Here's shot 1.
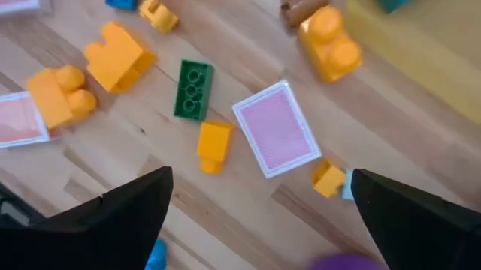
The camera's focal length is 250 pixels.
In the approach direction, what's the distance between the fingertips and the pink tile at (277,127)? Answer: Still 0.155 meters.
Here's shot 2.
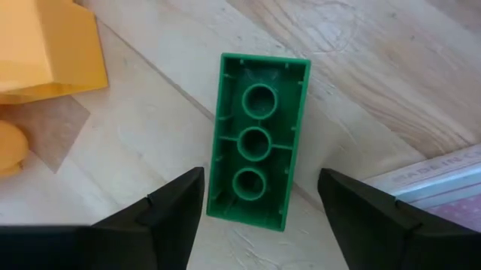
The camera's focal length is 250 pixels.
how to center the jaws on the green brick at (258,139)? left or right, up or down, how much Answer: Shift it 0.004 meters left and 0.021 meters up.
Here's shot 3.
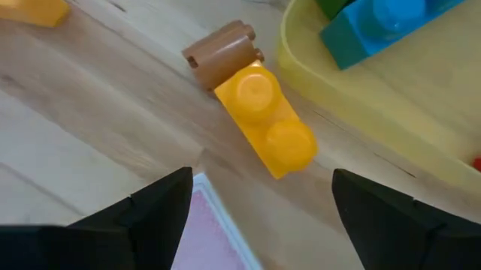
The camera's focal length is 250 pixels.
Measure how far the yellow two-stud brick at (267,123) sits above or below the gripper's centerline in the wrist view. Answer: Shift 0.017 meters up to line up.
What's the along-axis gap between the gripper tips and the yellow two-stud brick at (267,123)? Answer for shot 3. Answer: That'd be 0.027 meters.
